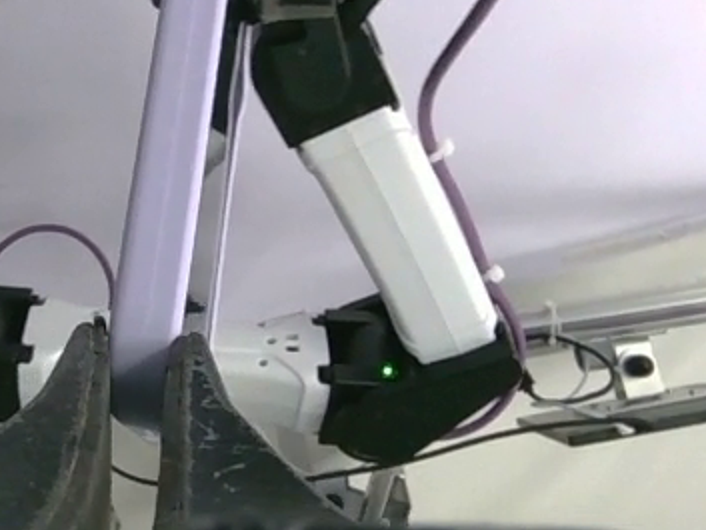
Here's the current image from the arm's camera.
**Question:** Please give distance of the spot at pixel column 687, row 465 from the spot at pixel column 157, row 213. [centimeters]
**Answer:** Looks like 133.2cm.

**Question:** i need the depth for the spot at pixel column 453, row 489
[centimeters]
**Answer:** Roughly 132.7cm.

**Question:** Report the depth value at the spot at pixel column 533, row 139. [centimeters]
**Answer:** Maybe 88.3cm.

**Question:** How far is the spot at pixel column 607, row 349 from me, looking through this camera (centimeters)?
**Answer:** 90.9cm from the camera.

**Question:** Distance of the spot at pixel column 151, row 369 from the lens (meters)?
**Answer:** The camera is 0.117m from the spot at pixel column 151, row 369.

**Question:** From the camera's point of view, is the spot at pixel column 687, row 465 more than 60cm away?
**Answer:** yep

